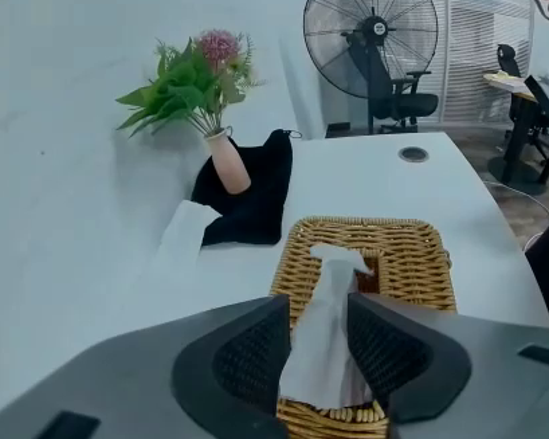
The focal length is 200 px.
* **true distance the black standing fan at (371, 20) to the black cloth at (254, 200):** 113.7 cm
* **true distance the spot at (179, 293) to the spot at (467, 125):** 282.7 cm
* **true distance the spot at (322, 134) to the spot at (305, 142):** 159.4 cm
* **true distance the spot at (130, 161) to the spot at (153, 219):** 11.1 cm
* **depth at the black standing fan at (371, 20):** 66.8 cm
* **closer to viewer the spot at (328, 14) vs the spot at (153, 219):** The spot at (153, 219)
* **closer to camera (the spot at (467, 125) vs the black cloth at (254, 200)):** The black cloth at (254, 200)
